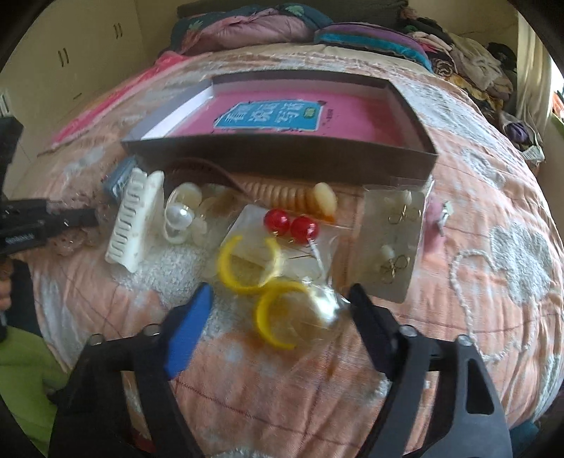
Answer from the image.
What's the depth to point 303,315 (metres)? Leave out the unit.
0.104
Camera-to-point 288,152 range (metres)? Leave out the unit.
0.147
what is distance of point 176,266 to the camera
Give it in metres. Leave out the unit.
0.136
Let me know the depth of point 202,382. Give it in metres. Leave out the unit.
0.093
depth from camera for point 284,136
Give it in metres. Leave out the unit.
0.136
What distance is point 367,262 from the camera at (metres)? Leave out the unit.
0.109
